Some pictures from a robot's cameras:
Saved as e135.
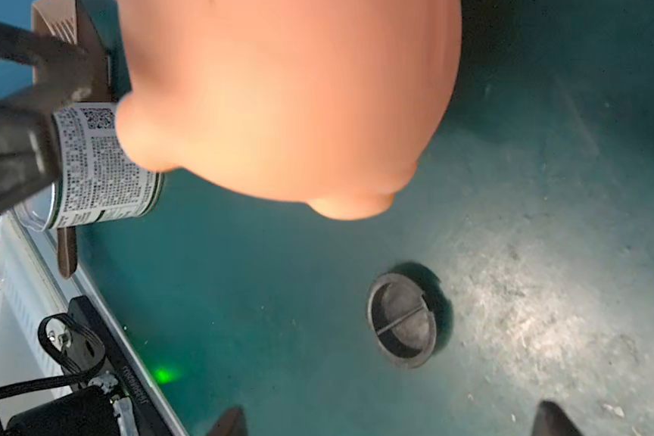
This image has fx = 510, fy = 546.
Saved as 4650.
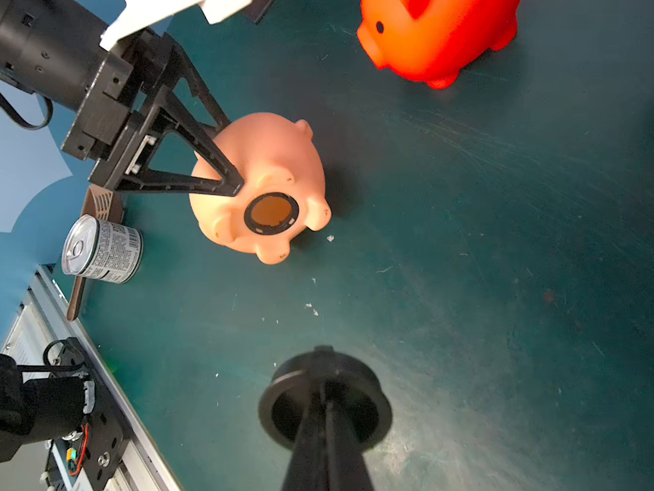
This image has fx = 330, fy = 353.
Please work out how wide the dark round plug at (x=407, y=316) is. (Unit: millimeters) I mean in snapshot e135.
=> 25mm
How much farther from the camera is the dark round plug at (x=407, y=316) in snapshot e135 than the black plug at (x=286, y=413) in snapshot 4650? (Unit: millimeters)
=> 107mm
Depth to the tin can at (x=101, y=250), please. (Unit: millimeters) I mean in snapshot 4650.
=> 419mm
